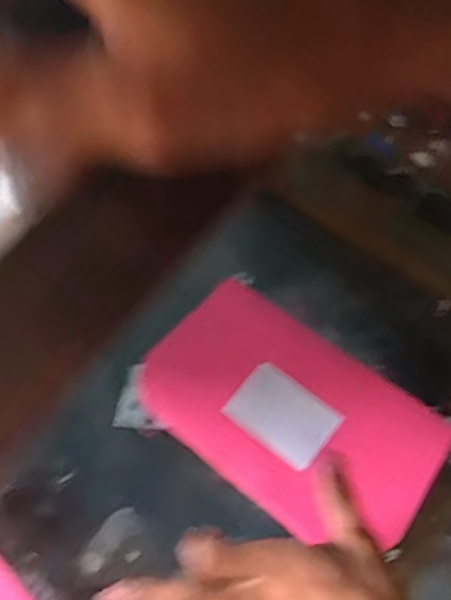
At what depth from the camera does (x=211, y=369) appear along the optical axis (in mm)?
528

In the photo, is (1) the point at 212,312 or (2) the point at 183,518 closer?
(1) the point at 212,312

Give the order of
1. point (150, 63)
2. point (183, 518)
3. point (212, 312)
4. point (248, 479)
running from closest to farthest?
1. point (150, 63)
2. point (248, 479)
3. point (212, 312)
4. point (183, 518)

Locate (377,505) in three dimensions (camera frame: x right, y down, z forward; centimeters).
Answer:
(11.3, 14.9, 46.1)

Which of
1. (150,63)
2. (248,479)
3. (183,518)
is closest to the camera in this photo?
(150,63)

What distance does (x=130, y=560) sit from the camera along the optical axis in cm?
88.2

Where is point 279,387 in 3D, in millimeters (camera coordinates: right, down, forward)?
(46, 68, 505)

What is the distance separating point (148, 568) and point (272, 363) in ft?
1.674

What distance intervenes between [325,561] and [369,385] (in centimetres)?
15.4

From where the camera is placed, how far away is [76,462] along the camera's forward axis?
3.089 feet

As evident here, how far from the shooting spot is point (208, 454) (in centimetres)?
50.2

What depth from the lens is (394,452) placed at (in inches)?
18.46

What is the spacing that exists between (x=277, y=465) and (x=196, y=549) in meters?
0.105

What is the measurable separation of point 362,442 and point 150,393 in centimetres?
17.0

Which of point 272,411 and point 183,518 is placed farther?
point 183,518

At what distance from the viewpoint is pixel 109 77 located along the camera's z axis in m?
0.141

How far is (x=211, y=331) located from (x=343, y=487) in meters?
0.180

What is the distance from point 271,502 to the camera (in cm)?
47.7

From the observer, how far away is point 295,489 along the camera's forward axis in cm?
47.5

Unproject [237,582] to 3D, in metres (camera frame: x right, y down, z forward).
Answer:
(0.010, 0.164, 0.384)

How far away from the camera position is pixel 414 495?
1.497 feet

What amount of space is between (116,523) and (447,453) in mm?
585
